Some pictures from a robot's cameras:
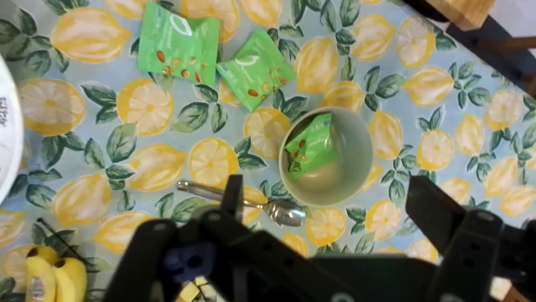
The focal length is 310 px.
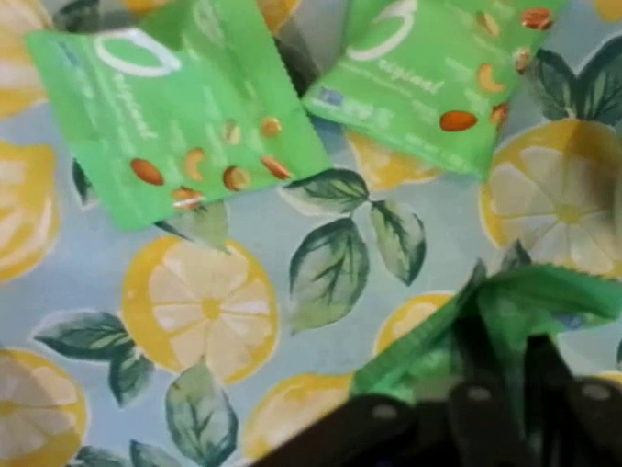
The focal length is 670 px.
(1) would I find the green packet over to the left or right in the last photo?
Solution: left
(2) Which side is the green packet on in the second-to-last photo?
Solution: left
